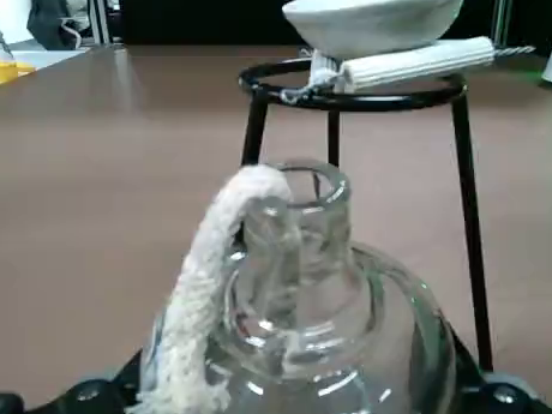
Which vertical direction in the image leads the gripper toward the white crucible at (377, 4)?
up
Is the clay triangle at (412, 65) located at a straight-line distance of at most 7.2 inches from the gripper's fingertips? Answer yes or no.
Yes
Would the white crucible at (377, 4) be to the right of the fingers in this picture? Answer yes or no.
Yes
